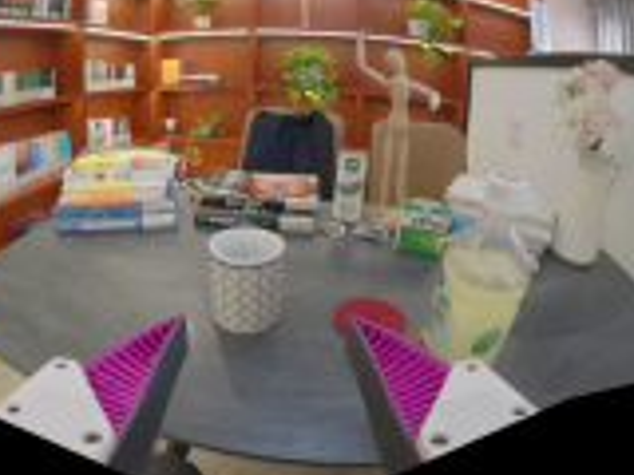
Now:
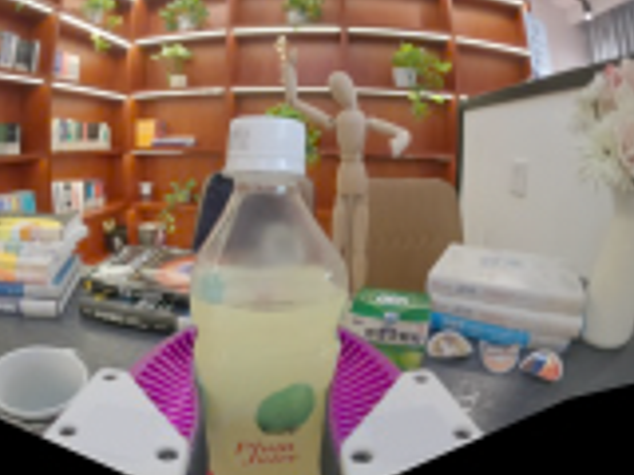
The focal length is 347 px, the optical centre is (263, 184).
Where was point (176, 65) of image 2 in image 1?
[200, 7]
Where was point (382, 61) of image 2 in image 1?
[397, 11]
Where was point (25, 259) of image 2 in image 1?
[140, 183]
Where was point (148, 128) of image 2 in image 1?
[172, 67]
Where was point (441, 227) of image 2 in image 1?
[450, 164]
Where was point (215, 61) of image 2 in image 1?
[239, 4]
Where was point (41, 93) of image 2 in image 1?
[75, 38]
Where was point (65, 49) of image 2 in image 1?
out of view
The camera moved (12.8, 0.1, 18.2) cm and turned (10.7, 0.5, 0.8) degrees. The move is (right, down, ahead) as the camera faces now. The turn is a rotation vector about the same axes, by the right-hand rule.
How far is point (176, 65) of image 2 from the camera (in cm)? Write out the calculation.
In image 1: (200, 7)
Lens distortion: too large to triangulate
Depth ≈ 245.1 cm
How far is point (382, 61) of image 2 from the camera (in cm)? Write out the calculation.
In image 1: (397, 11)
Lens distortion: too large to triangulate
Depth ≈ 225.2 cm
